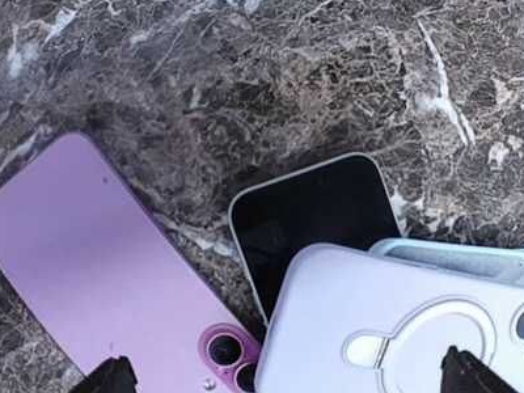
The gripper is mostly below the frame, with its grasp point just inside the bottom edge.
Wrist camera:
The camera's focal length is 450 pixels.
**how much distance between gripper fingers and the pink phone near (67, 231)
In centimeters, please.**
The pink phone near (67, 231) is 12.5 cm away.

